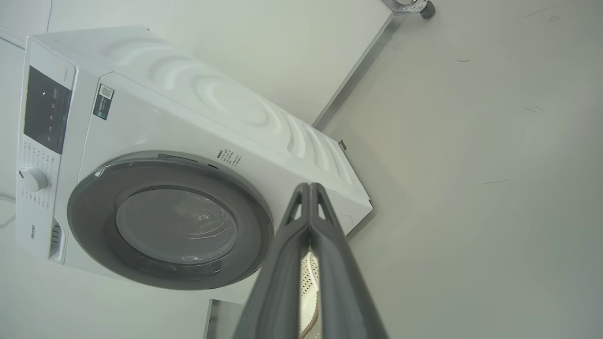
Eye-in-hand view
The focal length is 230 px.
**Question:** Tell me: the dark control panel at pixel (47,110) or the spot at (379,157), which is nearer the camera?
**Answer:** dark control panel at pixel (47,110)

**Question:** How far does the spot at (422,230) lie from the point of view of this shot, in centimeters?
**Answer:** 53.1

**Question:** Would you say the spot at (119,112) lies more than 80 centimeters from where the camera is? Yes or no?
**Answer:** no

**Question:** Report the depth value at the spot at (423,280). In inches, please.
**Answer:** 19.0

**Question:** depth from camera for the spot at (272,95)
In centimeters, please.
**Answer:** 105.6

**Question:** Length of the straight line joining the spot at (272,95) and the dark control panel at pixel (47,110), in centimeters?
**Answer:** 79.0

